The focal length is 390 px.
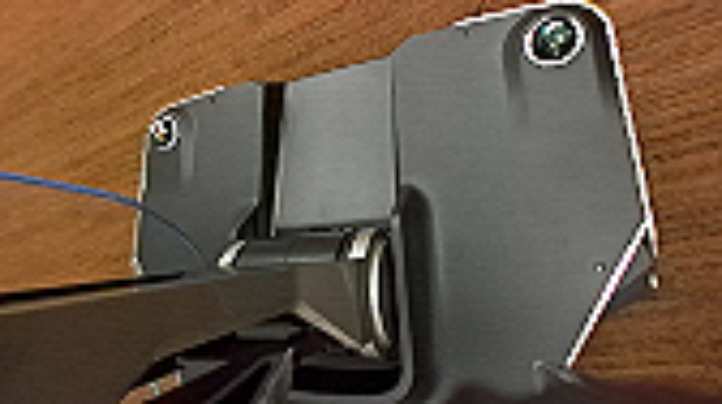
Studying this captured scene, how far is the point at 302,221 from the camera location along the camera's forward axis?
51.1cm

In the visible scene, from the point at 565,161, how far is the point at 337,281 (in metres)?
0.26

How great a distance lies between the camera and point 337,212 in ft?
1.62

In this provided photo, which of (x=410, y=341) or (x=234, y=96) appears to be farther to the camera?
(x=234, y=96)

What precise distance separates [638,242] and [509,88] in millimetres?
195

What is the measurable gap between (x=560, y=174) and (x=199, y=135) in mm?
480

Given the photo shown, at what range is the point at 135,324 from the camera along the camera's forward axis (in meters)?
0.17

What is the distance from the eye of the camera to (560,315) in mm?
376

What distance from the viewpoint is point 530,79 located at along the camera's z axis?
1.339 feet

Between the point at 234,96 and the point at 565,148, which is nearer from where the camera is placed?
the point at 565,148

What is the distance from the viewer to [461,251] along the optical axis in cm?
41.0

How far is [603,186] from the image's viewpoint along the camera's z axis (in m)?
0.37

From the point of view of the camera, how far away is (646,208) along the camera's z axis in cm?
35.2

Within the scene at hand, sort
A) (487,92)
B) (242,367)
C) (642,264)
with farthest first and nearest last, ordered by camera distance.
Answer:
(487,92), (642,264), (242,367)

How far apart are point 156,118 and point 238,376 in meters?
0.59

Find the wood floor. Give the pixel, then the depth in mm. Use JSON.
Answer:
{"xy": [109, 66], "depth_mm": 975}

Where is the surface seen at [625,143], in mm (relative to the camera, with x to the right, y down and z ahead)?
(252, -55, 369)

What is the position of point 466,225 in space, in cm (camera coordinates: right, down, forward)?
(11.3, 2.5, 41.2)
